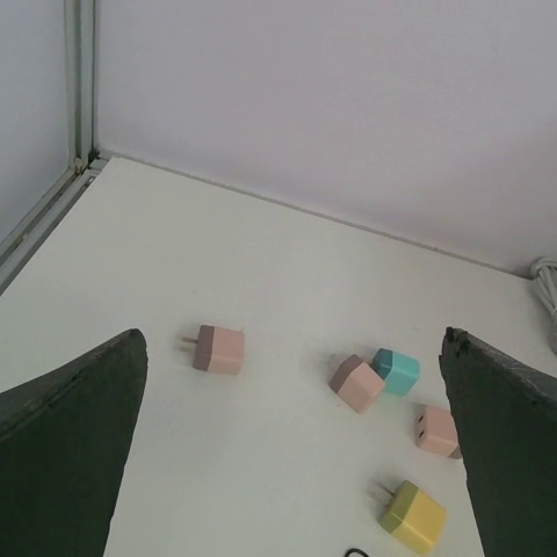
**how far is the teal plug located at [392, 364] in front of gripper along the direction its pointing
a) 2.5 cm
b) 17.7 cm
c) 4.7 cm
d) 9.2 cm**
b

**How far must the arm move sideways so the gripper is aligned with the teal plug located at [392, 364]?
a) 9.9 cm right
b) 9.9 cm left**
a

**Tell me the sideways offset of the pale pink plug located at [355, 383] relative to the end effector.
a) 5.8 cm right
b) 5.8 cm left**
a

